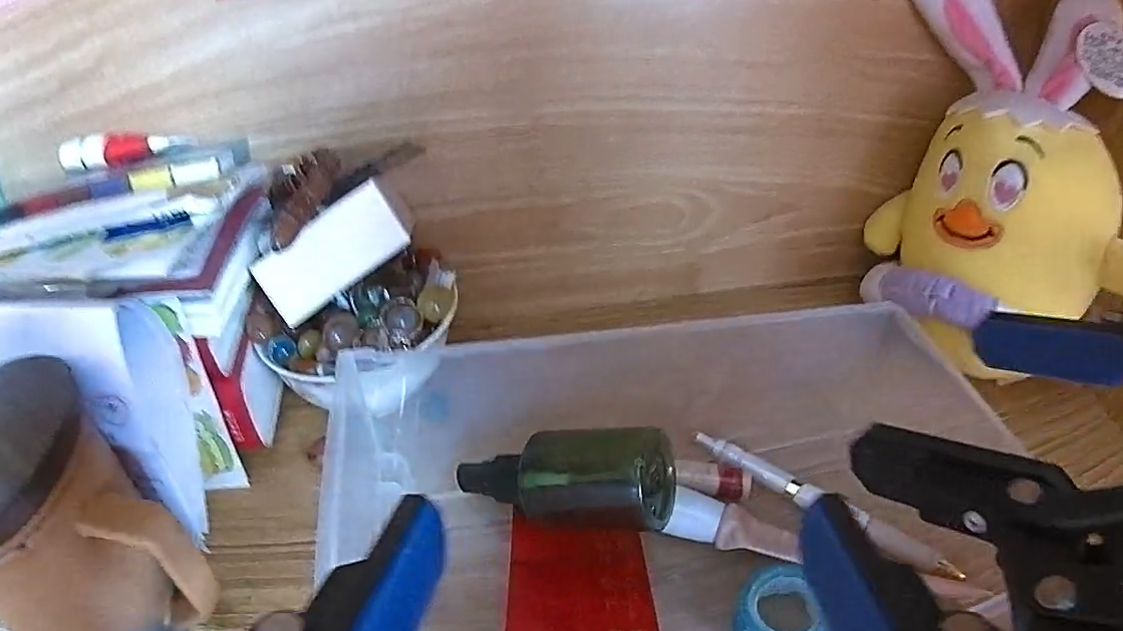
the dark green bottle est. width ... 36 mm
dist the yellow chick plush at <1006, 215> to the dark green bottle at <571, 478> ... 269 mm
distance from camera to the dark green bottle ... 230 mm
